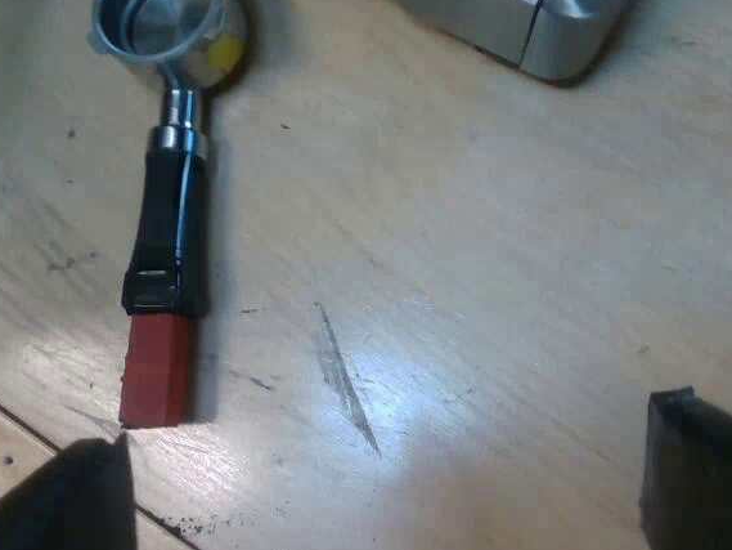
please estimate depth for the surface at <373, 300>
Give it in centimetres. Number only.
33.3
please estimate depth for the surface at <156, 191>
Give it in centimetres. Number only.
33.5
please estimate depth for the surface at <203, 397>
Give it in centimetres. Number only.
33.8
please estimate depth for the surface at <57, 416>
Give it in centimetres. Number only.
34.8
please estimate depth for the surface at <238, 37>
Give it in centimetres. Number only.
34.7
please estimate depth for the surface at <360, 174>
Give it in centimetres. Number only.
34.5
